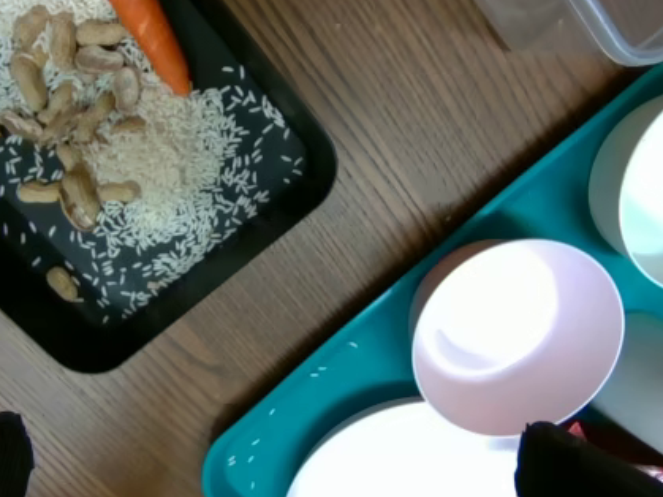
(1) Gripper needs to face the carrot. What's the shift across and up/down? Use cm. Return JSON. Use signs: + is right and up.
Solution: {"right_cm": -6.2, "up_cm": 7.4}
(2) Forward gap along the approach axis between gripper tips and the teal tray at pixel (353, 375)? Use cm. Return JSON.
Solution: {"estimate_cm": 19.8}
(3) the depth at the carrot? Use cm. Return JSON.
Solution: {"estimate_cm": 24.6}
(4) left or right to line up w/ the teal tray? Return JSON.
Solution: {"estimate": "right"}
